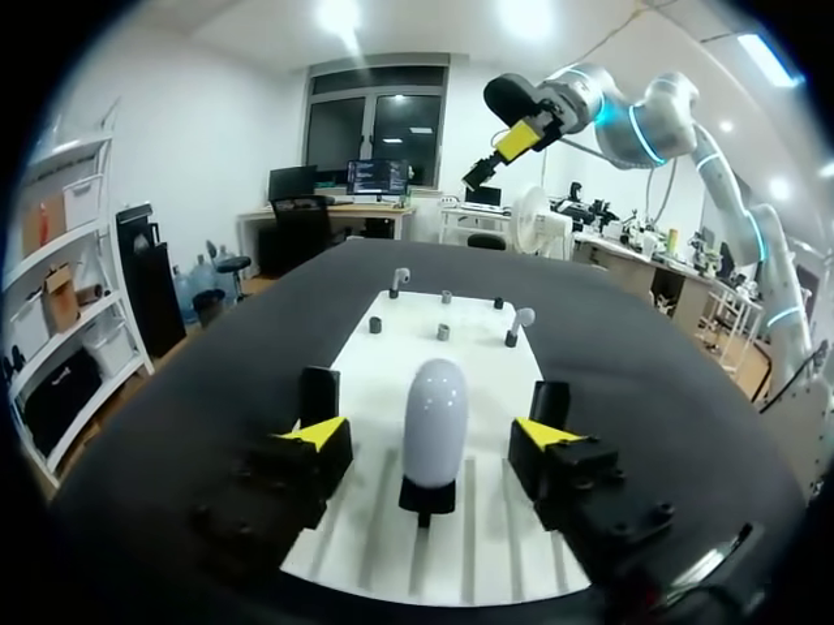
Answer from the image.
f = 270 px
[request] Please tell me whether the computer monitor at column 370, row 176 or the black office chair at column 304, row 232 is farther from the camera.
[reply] the computer monitor
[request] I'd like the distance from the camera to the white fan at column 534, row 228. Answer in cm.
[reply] 111.7 cm
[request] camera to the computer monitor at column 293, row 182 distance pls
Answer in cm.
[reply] 221.3 cm
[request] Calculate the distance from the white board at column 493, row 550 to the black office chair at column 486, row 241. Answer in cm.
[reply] 197.7 cm
